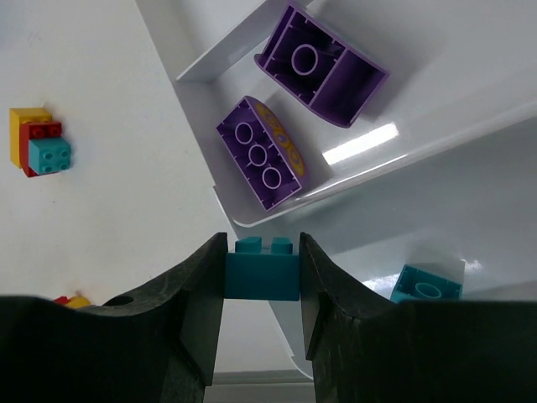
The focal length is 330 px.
Input: With +z pointing forward from the camera, does the purple brick at pixel (x=332, y=79) have the greater z coordinate compared with the teal brick at pixel (x=49, y=154)?
Output: No.
Input: Should I advise someone starting from the yellow brick at pixel (x=19, y=115) to search to the right in the image for the purple brick at pixel (x=332, y=79)?
Output: Yes.
Input: If the purple brick at pixel (x=332, y=79) started tipping sideways toward the teal brick at pixel (x=49, y=154), which side of the purple brick at pixel (x=332, y=79), left or right as the camera sees it, would need a brace?
Output: Left.
Input: Which side of the teal brick at pixel (x=49, y=154) do I put my fingers on to slide it farther from the gripper, left or right, in the camera view?
Output: Right.
